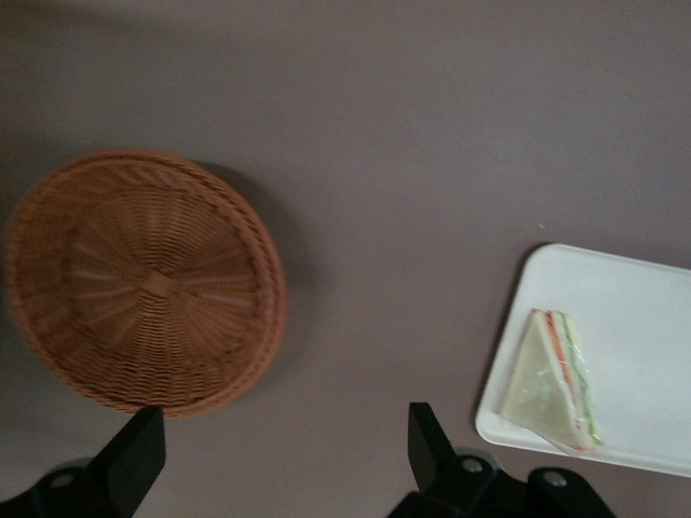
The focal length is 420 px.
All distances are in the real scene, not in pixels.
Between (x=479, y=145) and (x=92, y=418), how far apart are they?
574mm

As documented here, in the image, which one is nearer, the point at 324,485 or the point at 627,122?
the point at 627,122

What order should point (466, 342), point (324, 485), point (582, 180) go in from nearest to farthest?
1. point (582, 180)
2. point (466, 342)
3. point (324, 485)

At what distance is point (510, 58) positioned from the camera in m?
0.422

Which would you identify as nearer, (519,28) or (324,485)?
(519,28)

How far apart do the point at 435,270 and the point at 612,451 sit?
1.133 feet

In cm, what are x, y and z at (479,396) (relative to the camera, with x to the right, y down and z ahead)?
(16.4, 16.5, 52.2)

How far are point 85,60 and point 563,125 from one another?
0.497 meters

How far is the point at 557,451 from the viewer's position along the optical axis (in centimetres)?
54.2

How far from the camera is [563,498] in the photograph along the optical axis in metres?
0.091

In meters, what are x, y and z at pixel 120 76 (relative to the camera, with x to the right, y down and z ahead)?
(-0.234, -0.193, 0.426)

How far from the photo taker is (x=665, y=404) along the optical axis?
523mm

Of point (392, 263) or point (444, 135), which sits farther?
point (392, 263)

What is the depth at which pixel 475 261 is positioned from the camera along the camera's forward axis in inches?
18.77

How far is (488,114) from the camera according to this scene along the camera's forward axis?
43.6 centimetres

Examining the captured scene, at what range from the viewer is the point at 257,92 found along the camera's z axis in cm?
43.0

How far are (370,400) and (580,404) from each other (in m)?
0.251

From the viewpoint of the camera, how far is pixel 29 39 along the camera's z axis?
418mm

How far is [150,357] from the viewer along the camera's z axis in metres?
0.493

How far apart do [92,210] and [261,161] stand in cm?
19.1

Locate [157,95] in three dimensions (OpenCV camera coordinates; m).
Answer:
(-0.198, -0.175, 0.430)

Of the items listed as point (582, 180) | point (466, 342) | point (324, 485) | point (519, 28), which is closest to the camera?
point (519, 28)

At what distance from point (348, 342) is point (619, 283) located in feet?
1.059
